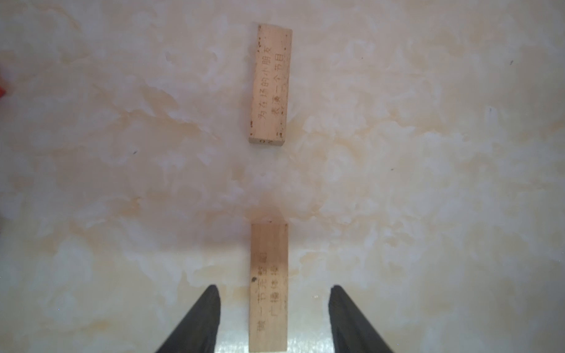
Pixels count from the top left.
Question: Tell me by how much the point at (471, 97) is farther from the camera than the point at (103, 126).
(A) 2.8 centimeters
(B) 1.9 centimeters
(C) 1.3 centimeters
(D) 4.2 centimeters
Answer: (D) 4.2 centimeters

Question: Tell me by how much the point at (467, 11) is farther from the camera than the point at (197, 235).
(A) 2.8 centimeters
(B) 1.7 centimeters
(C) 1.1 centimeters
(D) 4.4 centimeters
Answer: (D) 4.4 centimeters

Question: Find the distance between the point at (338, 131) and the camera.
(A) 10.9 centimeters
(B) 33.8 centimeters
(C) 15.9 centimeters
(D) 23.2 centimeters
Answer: (C) 15.9 centimeters

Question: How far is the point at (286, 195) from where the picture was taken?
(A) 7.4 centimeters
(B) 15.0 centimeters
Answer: (B) 15.0 centimeters

